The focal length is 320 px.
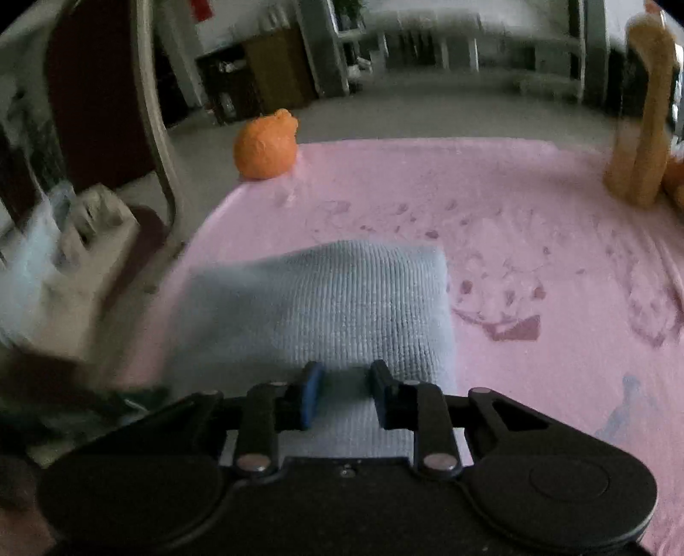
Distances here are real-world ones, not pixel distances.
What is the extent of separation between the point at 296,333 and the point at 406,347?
5.8cm

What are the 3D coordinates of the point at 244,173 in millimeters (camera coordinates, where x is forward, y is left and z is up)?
(436, 157, 184)

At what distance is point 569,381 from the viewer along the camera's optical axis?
0.624 ft

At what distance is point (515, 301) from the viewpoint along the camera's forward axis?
0.247m

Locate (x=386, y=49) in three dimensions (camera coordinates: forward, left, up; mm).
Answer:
(1630, -246, 1626)

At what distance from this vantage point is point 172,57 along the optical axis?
98.98 inches

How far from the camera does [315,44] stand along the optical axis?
1.625 metres

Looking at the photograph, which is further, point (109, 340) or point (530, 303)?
point (109, 340)

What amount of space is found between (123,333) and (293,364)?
27.4cm

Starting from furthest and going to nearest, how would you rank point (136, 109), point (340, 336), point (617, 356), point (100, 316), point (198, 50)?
point (198, 50), point (136, 109), point (100, 316), point (617, 356), point (340, 336)

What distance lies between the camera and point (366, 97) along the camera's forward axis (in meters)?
1.950

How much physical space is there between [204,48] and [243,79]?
0.693m

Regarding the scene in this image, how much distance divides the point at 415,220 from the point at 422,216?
0.011 m

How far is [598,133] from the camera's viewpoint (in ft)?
4.271

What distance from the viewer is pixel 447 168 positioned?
1.328 feet

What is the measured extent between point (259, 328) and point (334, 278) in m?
0.052

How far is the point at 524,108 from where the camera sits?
158.4cm

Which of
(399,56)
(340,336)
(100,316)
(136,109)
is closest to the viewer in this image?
(340,336)

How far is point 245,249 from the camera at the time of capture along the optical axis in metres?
0.359

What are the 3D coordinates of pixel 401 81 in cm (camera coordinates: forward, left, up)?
(174.3, -34.3, 141.8)

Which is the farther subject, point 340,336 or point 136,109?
point 136,109

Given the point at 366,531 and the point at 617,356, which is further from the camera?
the point at 617,356

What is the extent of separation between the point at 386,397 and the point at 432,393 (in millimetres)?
18
